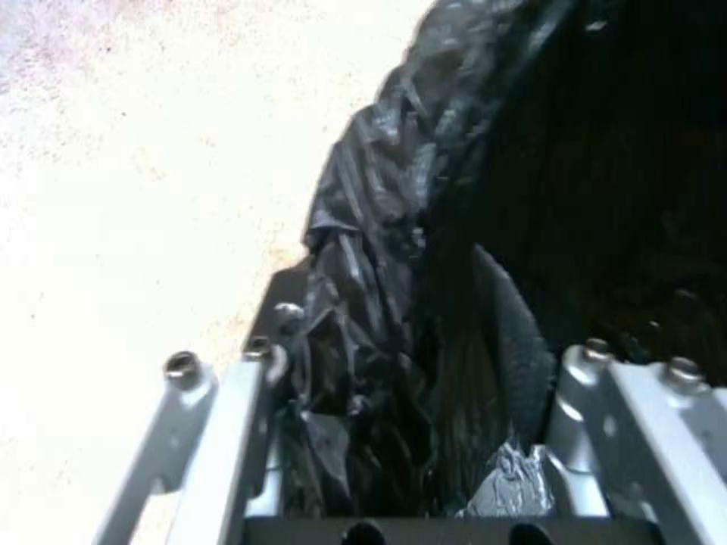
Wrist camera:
### Could you estimate how far the spot at pixel <62, 496> is from the camera? Report lengths in centimetres. Leave out the unit.
25.7

### Say the depth of the spot at pixel <60, 505>. Report lengths in centimetres. Leave out the unit.
25.1

### Estimate the distance that separates the spot at pixel <60, 505> and the spot at pixel <62, 496>. Report lengths in centimetres. Leave out the unit.
0.8

